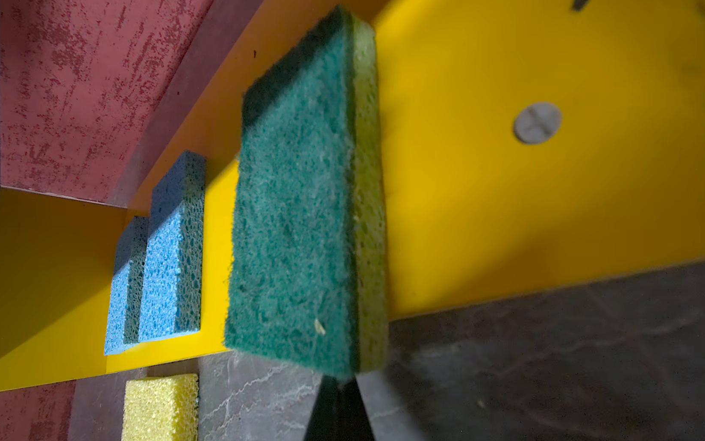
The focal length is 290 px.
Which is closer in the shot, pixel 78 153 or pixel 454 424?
pixel 454 424

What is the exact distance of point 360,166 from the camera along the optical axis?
0.09 metres

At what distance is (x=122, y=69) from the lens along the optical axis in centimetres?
37.9

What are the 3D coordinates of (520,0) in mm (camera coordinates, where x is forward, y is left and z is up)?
(79, -44, 55)

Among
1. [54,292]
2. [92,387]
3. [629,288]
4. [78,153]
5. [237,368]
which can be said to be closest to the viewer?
[629,288]

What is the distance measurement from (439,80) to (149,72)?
18.35 inches

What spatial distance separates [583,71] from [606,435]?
0.246 ft

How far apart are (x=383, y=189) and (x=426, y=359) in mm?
53

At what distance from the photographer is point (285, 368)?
137 mm

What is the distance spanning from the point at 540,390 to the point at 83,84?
57.6 cm

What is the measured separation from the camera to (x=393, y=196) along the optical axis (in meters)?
0.10

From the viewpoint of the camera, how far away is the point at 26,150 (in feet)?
1.52

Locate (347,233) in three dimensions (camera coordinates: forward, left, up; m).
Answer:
(0.085, 0.002, -0.004)

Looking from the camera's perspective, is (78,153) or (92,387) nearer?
(92,387)

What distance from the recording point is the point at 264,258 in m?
0.11

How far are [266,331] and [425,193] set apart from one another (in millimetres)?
70

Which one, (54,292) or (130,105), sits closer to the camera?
(54,292)

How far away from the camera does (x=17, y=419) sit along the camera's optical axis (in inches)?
18.73

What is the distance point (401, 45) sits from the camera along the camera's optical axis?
4.06 inches

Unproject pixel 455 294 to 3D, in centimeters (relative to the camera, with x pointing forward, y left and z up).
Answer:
(7.9, -2.7, -1.9)

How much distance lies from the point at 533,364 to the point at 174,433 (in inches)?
8.15

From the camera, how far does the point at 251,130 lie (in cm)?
13.2

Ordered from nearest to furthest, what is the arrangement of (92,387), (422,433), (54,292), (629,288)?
(629,288)
(422,433)
(54,292)
(92,387)
